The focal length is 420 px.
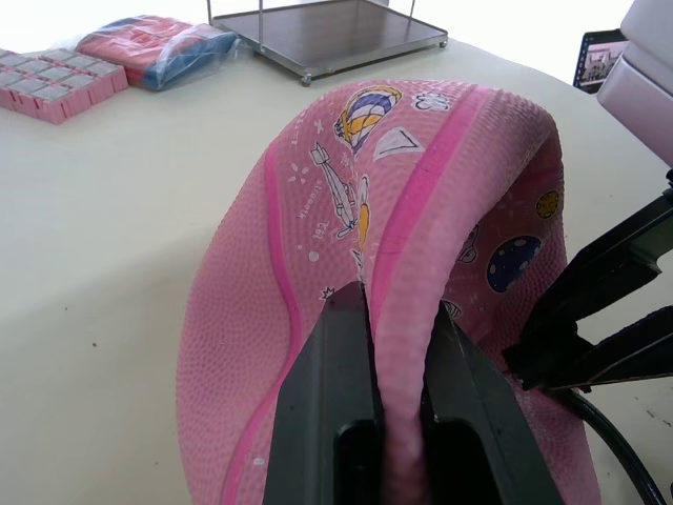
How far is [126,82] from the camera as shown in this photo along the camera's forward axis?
1.357 feet

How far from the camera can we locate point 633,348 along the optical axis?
0.121 m

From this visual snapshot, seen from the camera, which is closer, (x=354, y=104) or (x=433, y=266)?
(x=433, y=266)

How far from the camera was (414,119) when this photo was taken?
0.270 feet

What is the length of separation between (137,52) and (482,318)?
430mm

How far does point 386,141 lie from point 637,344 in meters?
0.101

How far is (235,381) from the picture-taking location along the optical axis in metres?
0.130

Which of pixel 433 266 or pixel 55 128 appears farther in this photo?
pixel 55 128

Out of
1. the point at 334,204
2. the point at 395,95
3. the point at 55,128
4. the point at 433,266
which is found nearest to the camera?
the point at 433,266

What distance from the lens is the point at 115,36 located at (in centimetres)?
43.6

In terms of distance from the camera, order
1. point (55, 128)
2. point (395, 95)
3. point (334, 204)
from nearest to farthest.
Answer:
point (395, 95) → point (334, 204) → point (55, 128)

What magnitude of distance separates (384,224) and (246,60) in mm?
501

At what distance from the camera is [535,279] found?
0.147 meters

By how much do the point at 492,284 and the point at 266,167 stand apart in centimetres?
8.6

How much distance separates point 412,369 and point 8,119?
0.426 m

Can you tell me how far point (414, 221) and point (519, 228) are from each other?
84mm

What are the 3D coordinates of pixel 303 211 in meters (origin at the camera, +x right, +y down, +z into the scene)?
(-0.010, -0.012, 0.126)

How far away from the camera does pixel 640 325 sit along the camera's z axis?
0.402ft

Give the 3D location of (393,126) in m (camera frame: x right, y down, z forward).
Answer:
(0.011, -0.025, 0.084)

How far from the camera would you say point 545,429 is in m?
0.140

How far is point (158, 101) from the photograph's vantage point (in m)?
0.401

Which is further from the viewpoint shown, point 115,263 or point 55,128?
point 55,128

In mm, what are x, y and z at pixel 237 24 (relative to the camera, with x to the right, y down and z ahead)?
(-130, -292, 530)
